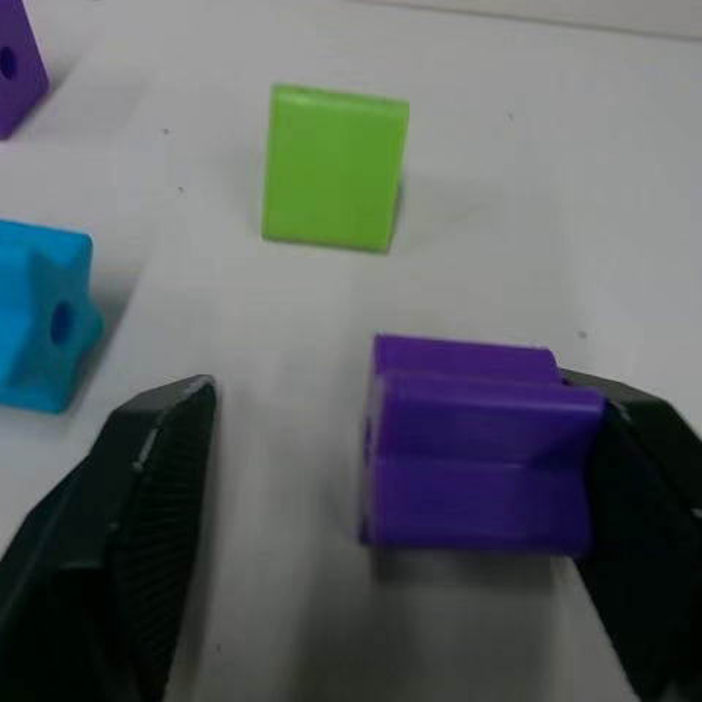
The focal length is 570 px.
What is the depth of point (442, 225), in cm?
13.6
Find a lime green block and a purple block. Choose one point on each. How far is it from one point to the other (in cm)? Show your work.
Lime green block: at (337, 142), depth ≈ 12.4 cm
Purple block: at (480, 438), depth ≈ 8.0 cm
Gap in the image plane ≈ 6.0 cm
Depth gap = 12.4 − 8.0 = 4.4 cm
Total distance = √(gap in the image plane² + depth gap²) = √(6.0² + 4.4²) = 7.4 cm
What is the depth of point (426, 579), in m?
0.086
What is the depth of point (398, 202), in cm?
14.0
